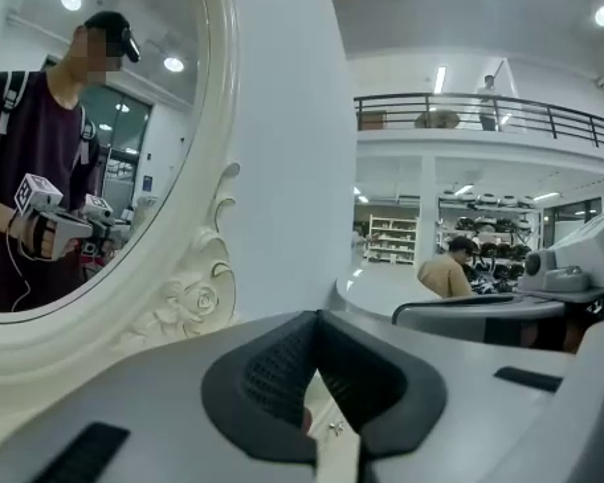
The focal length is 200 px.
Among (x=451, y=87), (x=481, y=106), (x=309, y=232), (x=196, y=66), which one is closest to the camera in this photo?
(x=196, y=66)

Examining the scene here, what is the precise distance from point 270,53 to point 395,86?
4.57 meters

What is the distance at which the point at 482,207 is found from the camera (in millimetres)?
2724

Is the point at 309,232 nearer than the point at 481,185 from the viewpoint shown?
Yes

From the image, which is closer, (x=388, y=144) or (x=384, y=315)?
(x=384, y=315)

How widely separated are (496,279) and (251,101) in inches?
162.21

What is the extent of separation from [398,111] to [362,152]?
3.828 ft

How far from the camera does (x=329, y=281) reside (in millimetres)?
1141

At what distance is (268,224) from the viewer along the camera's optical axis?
0.52 m

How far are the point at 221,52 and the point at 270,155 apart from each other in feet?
0.87

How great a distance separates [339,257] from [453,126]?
3.67m

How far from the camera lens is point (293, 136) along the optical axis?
568 millimetres

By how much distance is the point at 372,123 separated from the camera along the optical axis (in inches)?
126.36

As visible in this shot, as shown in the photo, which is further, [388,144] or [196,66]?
[388,144]

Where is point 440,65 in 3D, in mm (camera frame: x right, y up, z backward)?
(2805, 3511, -2603)

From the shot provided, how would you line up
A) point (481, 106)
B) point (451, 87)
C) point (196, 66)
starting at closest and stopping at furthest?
point (196, 66)
point (481, 106)
point (451, 87)

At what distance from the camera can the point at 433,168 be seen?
9.235 ft

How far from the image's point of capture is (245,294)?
1.553 ft

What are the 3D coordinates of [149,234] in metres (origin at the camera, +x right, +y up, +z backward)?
(-0.196, 0.004, -0.227)

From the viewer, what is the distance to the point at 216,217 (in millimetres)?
315

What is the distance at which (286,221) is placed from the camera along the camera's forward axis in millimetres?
615

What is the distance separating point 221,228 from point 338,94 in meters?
1.10

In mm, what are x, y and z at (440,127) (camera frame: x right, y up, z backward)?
(2570, 2060, -2867)
